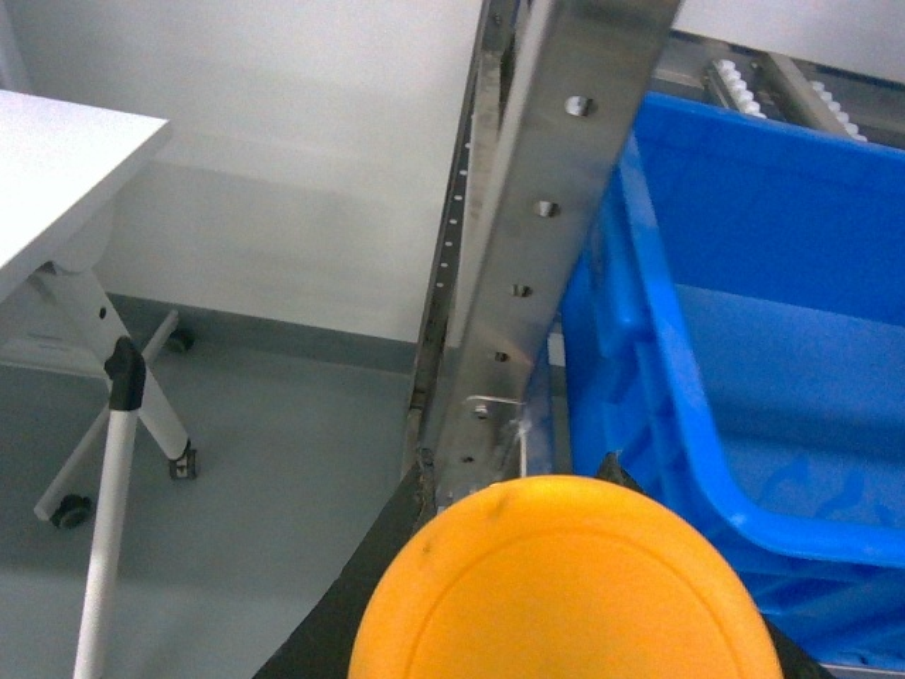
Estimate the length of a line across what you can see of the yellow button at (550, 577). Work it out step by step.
Physical size ≈ 4.1 cm
Edges: (382, 577), (738, 577)
Size in pixels = 738 - 382 = 356 px
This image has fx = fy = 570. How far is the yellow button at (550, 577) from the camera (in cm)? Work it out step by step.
Depth = focal length × physical size / size in pixels = 570 × 4.1 / 356 = 6.6 cm
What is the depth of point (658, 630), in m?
0.060
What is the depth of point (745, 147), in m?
0.420
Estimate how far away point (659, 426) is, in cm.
23.0
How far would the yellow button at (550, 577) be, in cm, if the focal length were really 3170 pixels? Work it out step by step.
Depth = focal length × physical size / size in pixels = 3170 × 4.1 / 356 = 36.5 cm
